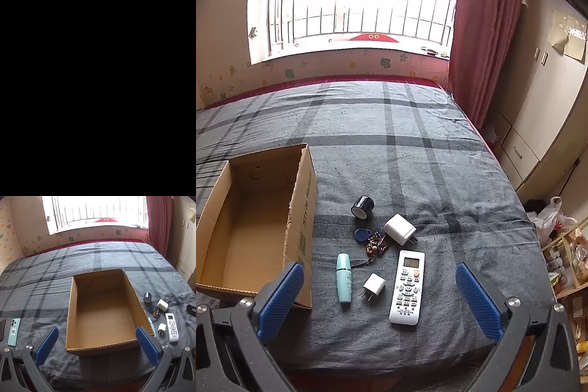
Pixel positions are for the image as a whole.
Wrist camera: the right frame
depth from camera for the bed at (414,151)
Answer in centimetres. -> around 53.7 centimetres
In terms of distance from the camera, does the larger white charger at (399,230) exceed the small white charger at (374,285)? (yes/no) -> yes
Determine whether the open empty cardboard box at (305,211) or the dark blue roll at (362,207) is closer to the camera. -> the open empty cardboard box
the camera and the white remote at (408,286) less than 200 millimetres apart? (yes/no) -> no
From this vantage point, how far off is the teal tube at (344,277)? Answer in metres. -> around 0.275 metres
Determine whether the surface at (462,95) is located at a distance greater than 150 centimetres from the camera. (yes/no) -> no
